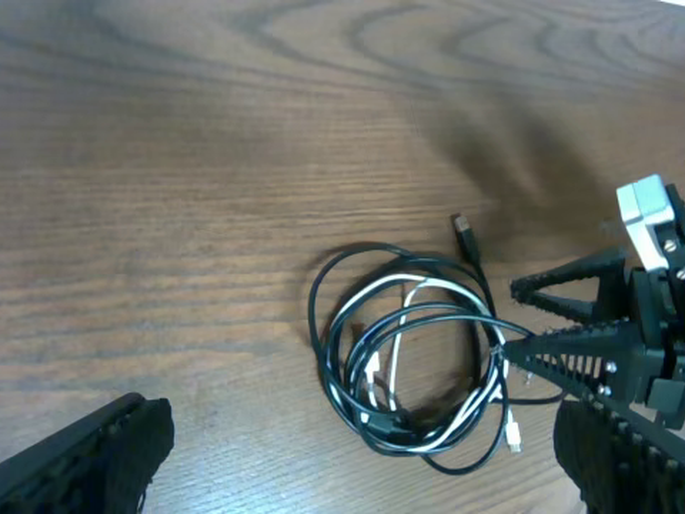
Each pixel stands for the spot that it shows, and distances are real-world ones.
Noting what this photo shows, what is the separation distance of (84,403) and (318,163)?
0.735 ft

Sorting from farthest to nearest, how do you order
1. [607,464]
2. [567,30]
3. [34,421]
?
[567,30]
[34,421]
[607,464]

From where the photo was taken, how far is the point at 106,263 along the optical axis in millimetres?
293

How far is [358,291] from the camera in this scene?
0.357m

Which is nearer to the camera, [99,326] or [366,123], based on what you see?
[99,326]

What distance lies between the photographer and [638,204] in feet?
0.788

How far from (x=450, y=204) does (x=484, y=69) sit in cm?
16.0

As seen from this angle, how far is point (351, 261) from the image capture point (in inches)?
14.20

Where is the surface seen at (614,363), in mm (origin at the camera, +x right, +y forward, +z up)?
(156, 257, -61)

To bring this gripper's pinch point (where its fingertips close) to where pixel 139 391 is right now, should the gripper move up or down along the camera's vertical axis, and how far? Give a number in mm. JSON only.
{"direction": "down", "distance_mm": 48}

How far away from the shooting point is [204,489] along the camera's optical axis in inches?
11.40

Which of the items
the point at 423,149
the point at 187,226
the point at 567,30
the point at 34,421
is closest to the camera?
the point at 34,421

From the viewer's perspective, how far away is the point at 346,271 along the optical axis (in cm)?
35.7

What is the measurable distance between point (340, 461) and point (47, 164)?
270 millimetres

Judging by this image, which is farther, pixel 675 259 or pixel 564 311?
pixel 564 311

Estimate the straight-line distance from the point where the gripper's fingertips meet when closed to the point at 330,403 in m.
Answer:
0.246

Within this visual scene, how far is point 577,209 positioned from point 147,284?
420mm

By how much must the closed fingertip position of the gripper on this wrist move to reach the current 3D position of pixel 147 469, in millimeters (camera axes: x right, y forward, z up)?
(-46, 7, -12)

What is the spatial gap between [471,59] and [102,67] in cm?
33.1

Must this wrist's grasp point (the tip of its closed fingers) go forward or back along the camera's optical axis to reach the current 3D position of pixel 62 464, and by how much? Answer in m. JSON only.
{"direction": "back", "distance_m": 0.022}

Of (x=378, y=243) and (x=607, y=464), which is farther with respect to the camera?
(x=378, y=243)

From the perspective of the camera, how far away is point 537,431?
1.313 ft

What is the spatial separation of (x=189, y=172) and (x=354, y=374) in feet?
0.592

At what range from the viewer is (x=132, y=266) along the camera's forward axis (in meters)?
0.298

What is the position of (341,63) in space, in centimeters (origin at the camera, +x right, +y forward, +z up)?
(0.0, 39.3, 16.4)

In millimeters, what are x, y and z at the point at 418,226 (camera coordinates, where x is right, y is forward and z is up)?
(65, 392, 26)

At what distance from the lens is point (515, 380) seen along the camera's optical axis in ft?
1.317
